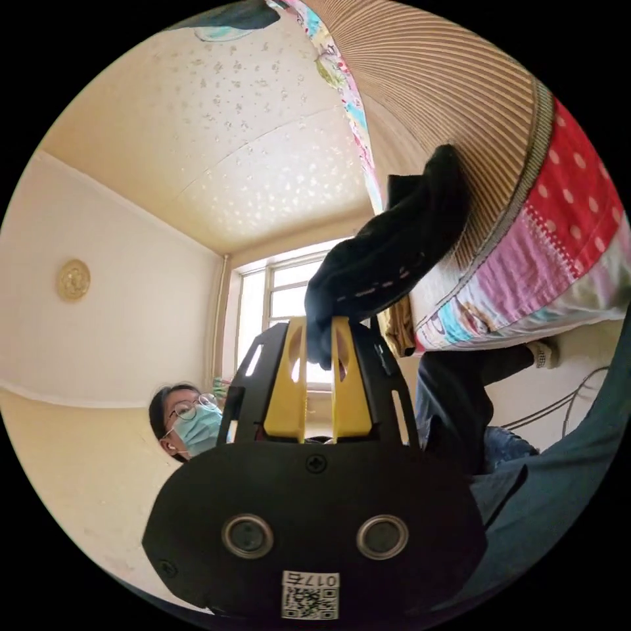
Question: What depth does the camera see the spot at (202, 374) at? I need it in m. Leave out the unit.
Answer: 2.44

Question: What depth does the camera see the spot at (237, 394) at? I need it in m. Leave out the unit.
Answer: 0.07

Question: Distance of the spot at (259, 238) from the lens? I need it in m. Leave out the unit.
Answer: 2.59

Question: How far does the camera sit from the spot at (259, 405)? I need it in m. Leave out the unit.
Answer: 0.07

Question: How far is the spot at (227, 303) from where the picture was taken? I need it in m. Leave out the unit.
Answer: 2.71

Question: Camera distance of the spot at (201, 328)? I need it in m. Leave out the unit.
Answer: 2.50

